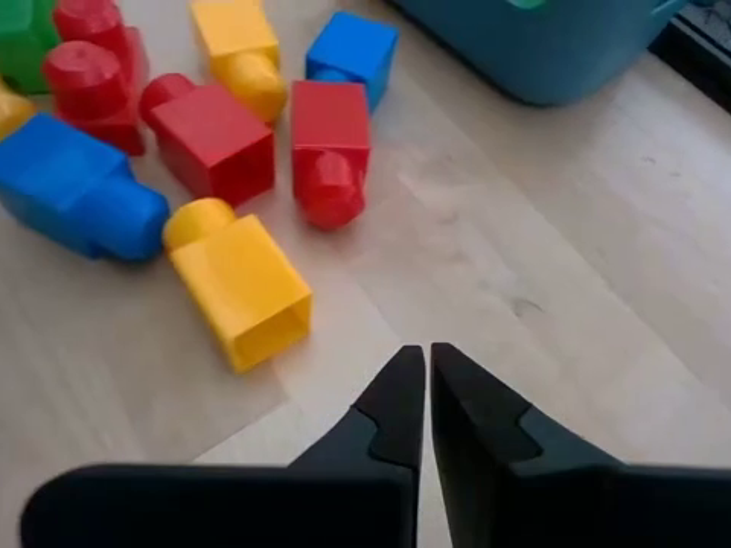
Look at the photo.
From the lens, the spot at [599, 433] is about 17.8 centimetres away.
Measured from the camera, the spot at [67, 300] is 18.1 centimetres away.
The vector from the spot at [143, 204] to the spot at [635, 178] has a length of 23.0 centimetres.
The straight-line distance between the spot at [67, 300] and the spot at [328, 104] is 12.4 centimetres.
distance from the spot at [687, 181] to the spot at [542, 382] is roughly 15.0 centimetres
